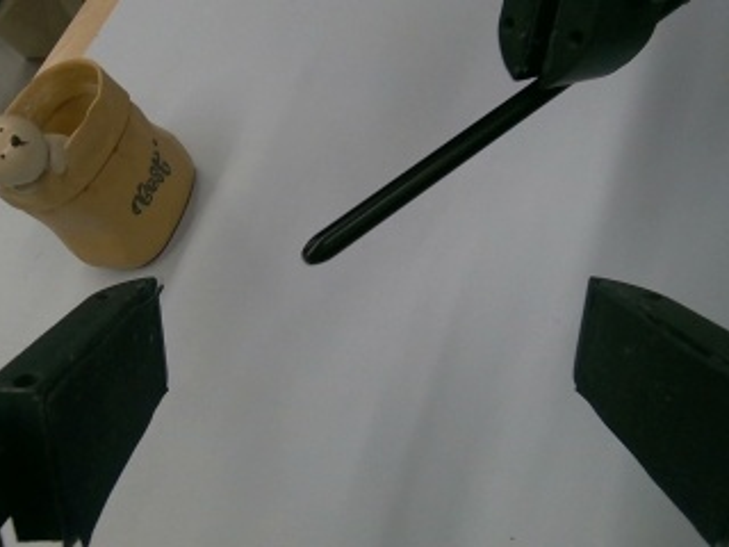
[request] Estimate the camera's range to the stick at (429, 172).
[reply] 0.102 m.
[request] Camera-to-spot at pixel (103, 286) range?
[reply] 0.267 m.
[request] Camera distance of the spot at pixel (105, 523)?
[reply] 0.207 m.
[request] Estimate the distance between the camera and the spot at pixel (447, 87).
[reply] 0.249 m.
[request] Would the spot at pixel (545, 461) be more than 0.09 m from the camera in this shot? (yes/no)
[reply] Yes.
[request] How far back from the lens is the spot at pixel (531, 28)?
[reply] 0.106 m.
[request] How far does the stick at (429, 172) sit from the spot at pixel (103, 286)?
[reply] 0.233 m.
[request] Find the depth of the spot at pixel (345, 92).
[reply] 0.270 m.
